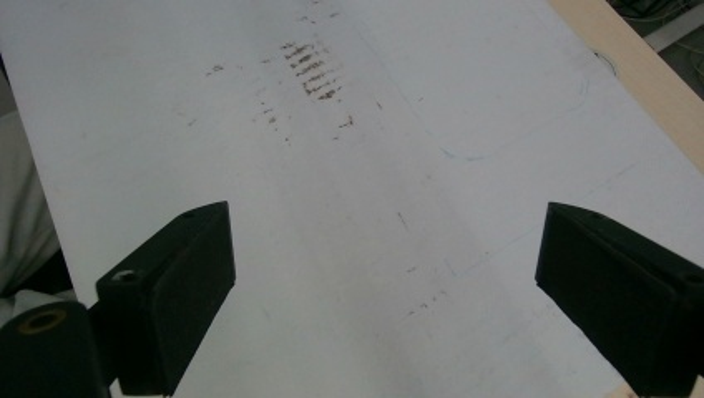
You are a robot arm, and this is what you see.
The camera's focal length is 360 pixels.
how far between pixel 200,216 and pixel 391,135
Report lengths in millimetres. They're about 246 millimetres apart.
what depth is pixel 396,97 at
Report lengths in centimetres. Maybe 33 centimetres.
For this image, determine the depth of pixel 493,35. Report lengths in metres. 0.36 metres or so.
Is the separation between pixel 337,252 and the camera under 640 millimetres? yes
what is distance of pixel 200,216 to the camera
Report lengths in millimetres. 87 millimetres from the camera.
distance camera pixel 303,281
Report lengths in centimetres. Roughly 27 centimetres.
